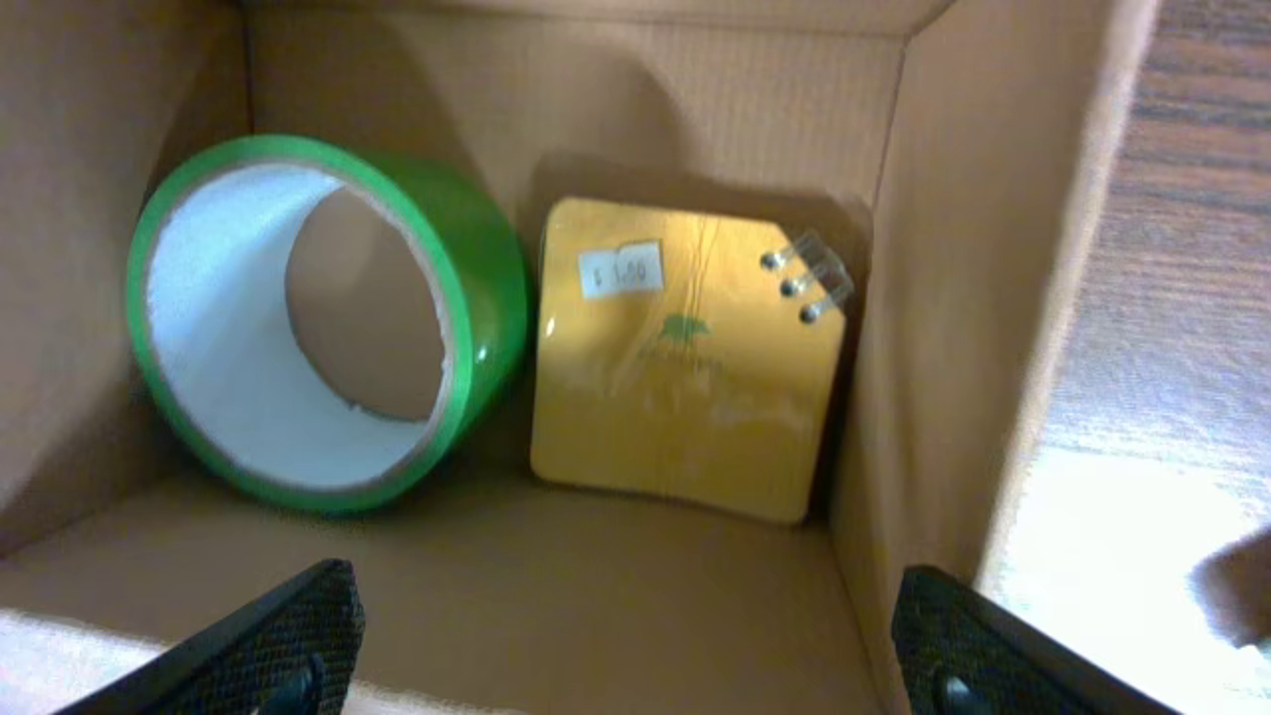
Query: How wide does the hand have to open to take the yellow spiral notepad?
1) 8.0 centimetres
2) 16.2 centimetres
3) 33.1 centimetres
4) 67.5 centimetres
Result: 1
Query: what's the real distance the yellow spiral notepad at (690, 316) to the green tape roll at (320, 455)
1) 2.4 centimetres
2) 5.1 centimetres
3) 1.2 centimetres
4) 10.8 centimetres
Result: 4
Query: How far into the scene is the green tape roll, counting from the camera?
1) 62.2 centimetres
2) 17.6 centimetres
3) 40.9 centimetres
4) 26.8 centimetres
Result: 2
